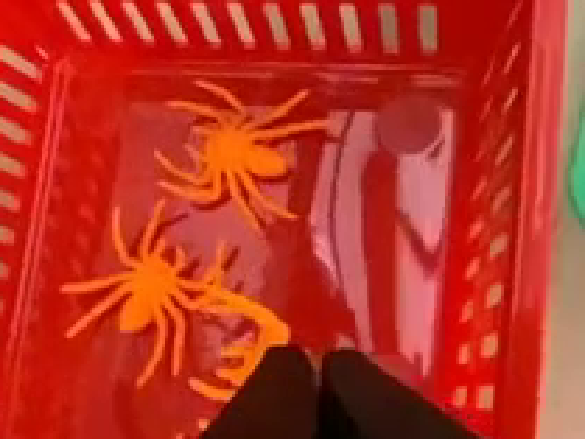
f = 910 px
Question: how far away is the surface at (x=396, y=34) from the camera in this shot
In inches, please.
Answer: I'd estimate 7 in.

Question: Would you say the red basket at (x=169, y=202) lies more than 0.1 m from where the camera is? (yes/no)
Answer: yes

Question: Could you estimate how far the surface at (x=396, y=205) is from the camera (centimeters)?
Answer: Looks like 17 cm.

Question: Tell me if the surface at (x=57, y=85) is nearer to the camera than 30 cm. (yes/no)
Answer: yes

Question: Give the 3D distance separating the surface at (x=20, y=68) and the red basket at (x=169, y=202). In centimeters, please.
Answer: My estimate is 4 cm.

